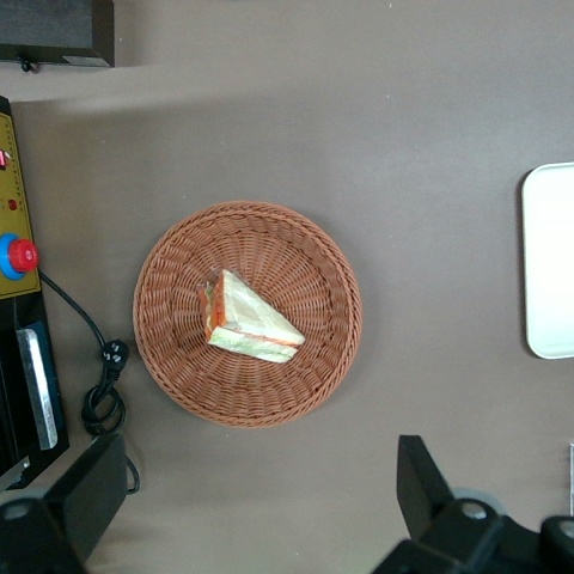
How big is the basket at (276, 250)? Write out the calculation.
Physical size ≈ 28.9 cm
Edges: (134, 313), (361, 313)
Apparent size = 361 − 134 = 227 px
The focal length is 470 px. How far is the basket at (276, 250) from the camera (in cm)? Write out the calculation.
Distance from the camera = focal length × physical size / apparent size = 470 × 28.9 / 227 = 59.8 cm
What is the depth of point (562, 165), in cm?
61.5
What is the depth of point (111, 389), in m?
0.653
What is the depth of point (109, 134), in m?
0.615
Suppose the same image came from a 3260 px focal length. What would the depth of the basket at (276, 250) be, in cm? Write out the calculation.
Distance from the camera = focal length × physical size / apparent size = 3260 × 28.9 / 227 = 415.0 cm
